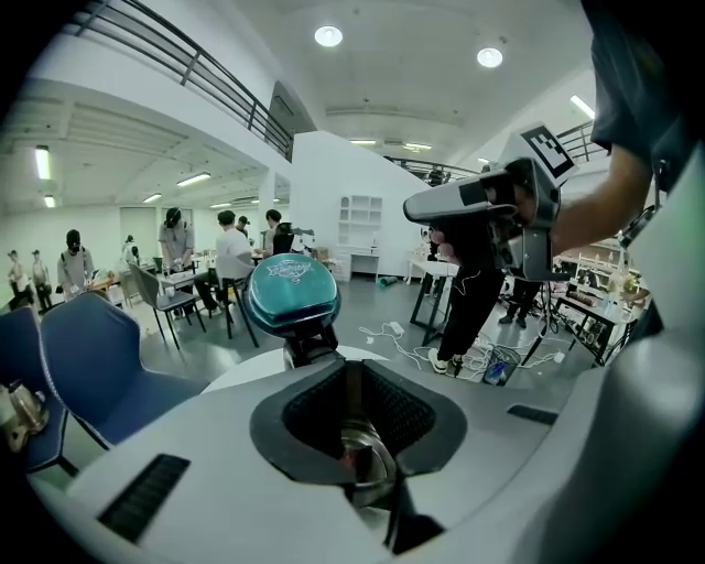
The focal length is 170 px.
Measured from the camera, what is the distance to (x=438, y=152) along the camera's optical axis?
7.662 m

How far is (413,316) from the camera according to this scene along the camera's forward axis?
2172 mm

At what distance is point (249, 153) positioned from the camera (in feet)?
8.058

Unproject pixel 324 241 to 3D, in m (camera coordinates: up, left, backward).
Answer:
(1.007, 0.749, -4.300)

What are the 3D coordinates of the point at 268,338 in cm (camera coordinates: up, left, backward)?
(-64.2, 91.9, -164.4)

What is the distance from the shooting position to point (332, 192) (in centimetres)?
404.1

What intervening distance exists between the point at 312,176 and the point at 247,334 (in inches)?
162.54

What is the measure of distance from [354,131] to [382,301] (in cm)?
875.0

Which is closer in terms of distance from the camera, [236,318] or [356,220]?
[236,318]

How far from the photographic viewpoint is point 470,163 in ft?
22.107

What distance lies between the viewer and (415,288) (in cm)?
373.3

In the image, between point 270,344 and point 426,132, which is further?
point 426,132

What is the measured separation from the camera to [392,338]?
6.146ft

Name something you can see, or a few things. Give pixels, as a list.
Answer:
- kettle (364,452)
- lid (292,295)

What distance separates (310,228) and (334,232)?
0.684 metres

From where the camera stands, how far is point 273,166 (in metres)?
3.308

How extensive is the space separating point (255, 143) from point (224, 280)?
10.189ft

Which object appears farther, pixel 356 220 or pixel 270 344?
pixel 356 220
